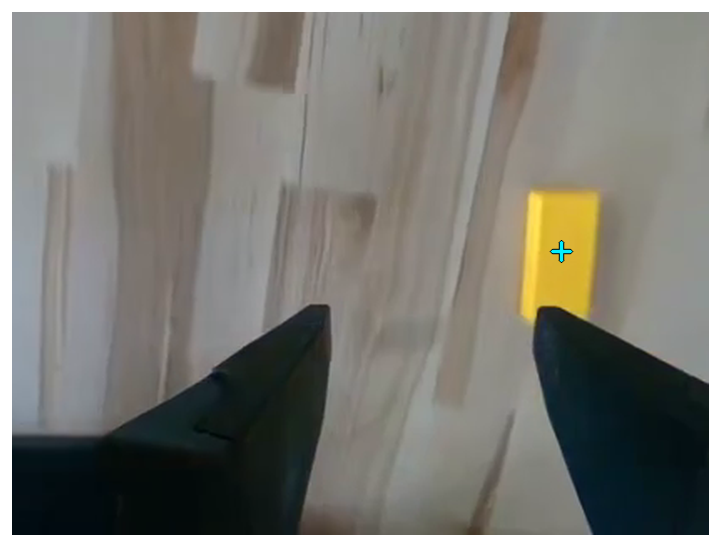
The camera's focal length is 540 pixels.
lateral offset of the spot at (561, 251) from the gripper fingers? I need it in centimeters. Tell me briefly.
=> From here, 7 centimeters to the right.
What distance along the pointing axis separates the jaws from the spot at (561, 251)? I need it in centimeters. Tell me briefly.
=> Looks like 13 centimeters.
